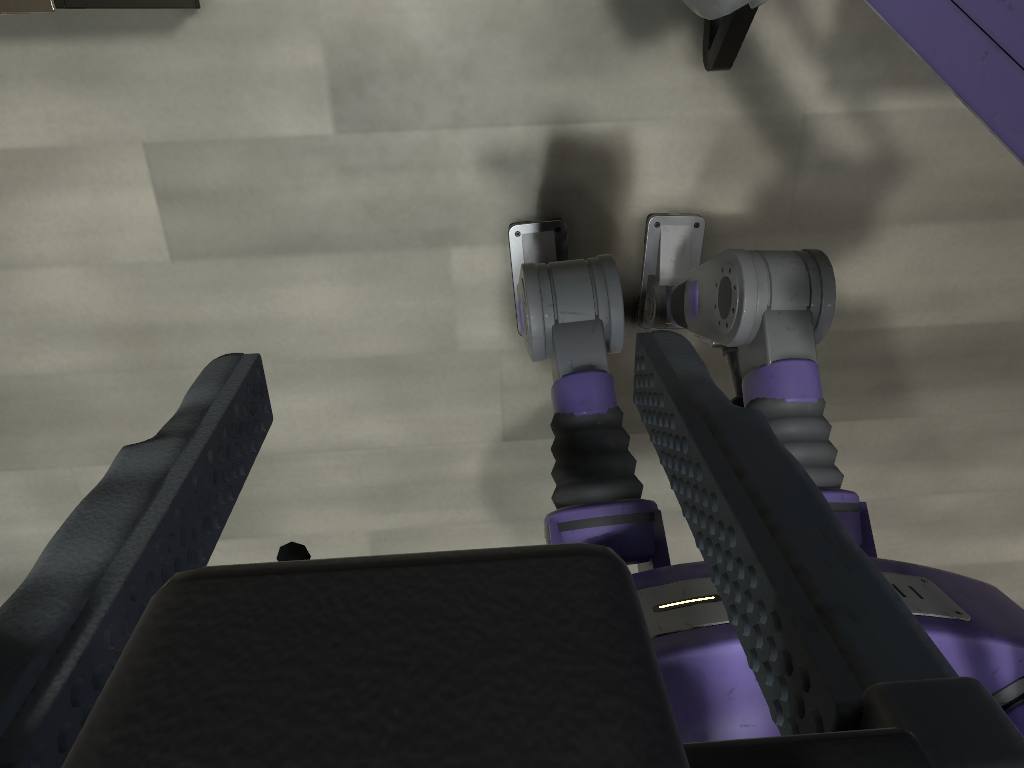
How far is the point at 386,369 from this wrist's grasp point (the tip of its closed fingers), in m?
1.047

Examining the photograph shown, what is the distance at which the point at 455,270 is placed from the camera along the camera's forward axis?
1133 mm

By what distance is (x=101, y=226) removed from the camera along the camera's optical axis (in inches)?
42.23

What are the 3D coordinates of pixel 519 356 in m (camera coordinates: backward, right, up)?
(-1.202, 0.012, 0.044)

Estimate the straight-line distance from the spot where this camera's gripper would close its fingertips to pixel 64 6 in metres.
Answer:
0.663

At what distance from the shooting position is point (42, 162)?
1030 millimetres

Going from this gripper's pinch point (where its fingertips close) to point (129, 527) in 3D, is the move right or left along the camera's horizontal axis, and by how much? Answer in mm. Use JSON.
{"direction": "left", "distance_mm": 41}

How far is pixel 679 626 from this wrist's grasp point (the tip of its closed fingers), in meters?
0.374

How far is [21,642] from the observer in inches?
3.42

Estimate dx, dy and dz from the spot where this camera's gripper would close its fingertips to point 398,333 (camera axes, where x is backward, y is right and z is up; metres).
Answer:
(-1.004, -0.163, 0.077)

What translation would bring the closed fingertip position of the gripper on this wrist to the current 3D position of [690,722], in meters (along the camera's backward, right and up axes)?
(-0.310, 0.126, -0.216)

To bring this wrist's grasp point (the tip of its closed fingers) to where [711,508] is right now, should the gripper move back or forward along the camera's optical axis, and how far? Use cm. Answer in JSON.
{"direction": "back", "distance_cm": 5.4}

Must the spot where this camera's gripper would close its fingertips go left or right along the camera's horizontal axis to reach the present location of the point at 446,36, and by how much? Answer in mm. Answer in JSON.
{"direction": "left", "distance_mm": 73}

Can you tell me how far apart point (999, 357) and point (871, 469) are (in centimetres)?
27.4

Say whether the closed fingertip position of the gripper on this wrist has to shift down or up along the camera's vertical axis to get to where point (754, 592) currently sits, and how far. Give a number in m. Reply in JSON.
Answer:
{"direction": "down", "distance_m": 0.029}

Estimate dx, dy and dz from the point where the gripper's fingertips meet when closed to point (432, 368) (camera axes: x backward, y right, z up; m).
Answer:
(-1.034, -0.113, 0.023)

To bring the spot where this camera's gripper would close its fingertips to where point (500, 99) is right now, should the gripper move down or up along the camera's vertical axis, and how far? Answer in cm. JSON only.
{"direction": "up", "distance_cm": 38.6}

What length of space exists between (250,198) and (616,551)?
74.6cm

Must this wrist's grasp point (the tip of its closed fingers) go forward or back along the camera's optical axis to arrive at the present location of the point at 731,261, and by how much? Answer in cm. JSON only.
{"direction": "forward", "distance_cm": 57.7}

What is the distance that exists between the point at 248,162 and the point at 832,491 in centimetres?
85.2
